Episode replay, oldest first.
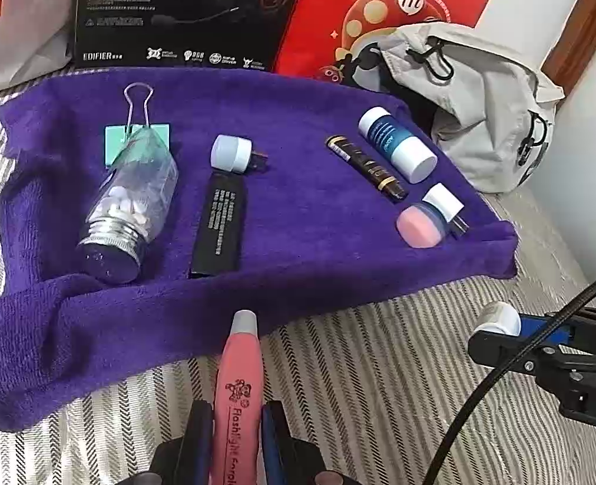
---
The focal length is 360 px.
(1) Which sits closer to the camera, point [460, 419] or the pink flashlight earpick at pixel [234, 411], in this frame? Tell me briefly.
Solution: The pink flashlight earpick at pixel [234, 411], it seems.
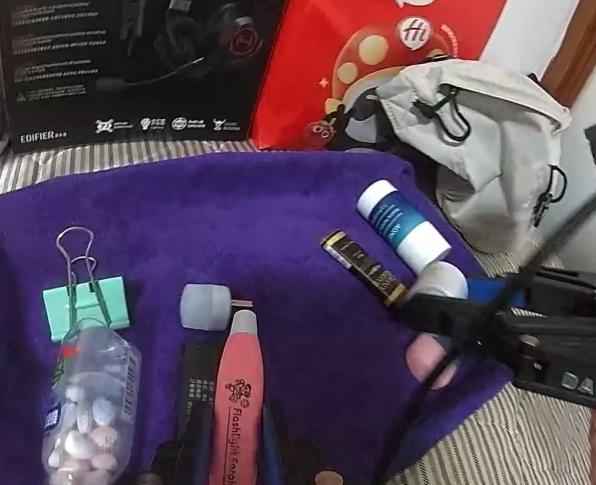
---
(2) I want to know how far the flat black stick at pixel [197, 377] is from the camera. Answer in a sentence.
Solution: Its depth is about 148 mm.
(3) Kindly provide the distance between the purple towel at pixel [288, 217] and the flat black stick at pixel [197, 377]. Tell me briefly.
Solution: Approximately 144 mm.
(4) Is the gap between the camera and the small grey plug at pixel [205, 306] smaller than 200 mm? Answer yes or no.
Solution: yes
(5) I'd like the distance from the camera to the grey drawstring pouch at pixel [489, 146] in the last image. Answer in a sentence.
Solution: The camera is 285 mm from the grey drawstring pouch at pixel [489, 146] in the last image.
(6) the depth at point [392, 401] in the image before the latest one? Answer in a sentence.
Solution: It's 170 mm away.
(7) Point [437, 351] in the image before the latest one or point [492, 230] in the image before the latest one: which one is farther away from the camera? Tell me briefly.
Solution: point [492, 230] in the image before the latest one
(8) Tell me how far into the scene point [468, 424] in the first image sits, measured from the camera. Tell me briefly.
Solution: Estimated at 178 mm.
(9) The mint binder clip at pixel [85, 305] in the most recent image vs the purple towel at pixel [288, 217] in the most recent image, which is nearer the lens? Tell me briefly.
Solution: Going with the mint binder clip.
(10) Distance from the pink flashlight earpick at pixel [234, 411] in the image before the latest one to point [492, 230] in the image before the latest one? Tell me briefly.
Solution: Looks like 259 mm.
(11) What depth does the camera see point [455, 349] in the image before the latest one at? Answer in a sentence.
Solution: It's roughly 212 mm from the lens.
